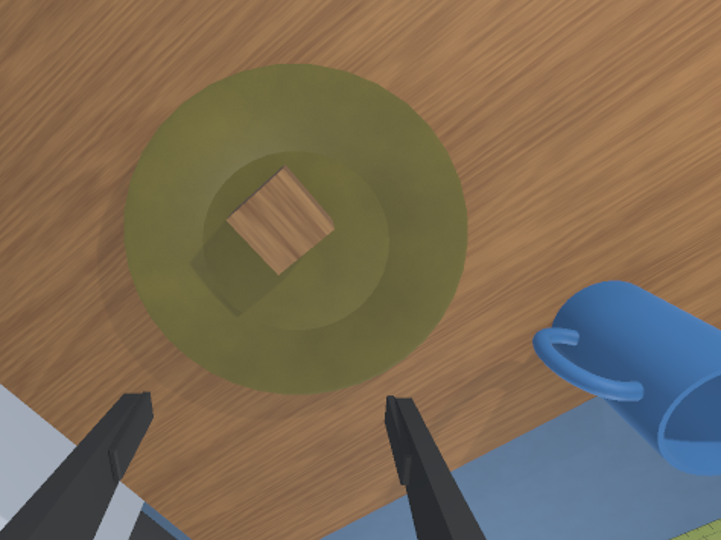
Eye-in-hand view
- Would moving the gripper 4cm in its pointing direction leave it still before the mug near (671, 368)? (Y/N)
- Y
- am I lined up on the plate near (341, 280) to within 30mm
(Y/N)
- N
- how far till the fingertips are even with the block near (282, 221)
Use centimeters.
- 13.6cm
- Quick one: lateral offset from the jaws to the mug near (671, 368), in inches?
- 7.6in to the right
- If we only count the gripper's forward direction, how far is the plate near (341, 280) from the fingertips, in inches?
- 6.3in
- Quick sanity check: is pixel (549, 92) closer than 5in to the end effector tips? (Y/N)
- N
